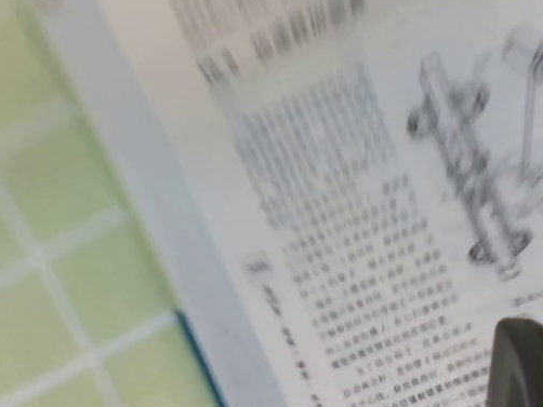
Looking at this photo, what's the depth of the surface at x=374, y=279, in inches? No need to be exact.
10 in from the camera.

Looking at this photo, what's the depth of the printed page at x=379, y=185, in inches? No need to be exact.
10 in from the camera.

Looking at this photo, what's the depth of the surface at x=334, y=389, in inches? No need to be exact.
10 in from the camera.

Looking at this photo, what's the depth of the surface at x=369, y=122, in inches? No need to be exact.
10 in from the camera.

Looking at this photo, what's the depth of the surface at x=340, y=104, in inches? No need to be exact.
10 in from the camera.

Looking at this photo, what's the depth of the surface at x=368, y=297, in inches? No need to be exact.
10 in from the camera.

